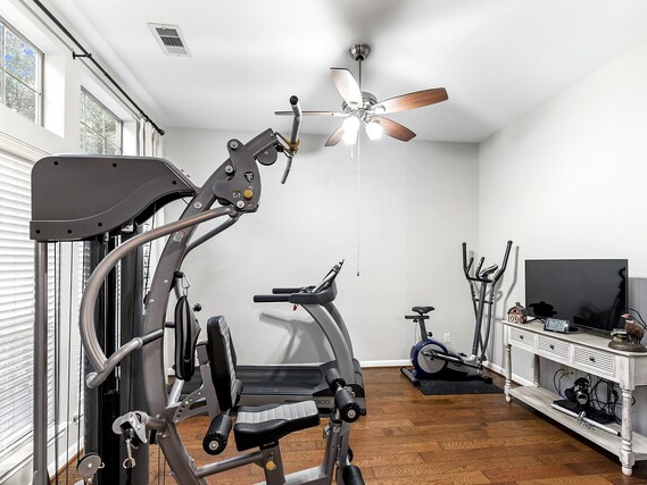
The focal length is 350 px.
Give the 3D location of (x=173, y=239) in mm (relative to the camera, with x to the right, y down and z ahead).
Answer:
(-600, -14, 1401)

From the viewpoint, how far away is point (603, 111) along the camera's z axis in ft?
8.96

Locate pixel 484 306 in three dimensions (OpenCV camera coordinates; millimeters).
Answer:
(1929, 760, 4170)

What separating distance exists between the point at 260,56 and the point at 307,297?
6.33 ft

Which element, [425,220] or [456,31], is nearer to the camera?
[456,31]

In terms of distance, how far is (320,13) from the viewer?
2100 mm

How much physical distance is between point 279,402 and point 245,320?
4.02 feet

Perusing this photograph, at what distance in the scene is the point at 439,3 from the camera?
6.65 ft

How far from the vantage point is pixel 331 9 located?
2.07 metres

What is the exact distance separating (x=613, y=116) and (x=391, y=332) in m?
2.92

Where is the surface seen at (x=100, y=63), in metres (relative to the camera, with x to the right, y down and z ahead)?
(-1.66, -1.34, 2.62)

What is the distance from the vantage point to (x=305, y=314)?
13.3 feet

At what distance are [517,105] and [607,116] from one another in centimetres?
82

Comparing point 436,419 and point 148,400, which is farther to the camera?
point 436,419

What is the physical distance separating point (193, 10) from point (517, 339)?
3482 mm

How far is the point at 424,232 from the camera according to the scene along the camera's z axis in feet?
14.2

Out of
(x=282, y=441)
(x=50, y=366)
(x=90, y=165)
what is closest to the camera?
(x=90, y=165)

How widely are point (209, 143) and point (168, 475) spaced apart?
10.5 ft

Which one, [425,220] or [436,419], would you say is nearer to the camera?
[436,419]

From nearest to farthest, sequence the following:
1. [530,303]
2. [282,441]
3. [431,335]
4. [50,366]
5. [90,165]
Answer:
[90,165] → [50,366] → [282,441] → [530,303] → [431,335]

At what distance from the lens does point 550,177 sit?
128 inches

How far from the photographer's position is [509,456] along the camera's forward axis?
7.66 feet

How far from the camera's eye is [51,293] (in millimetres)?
2129
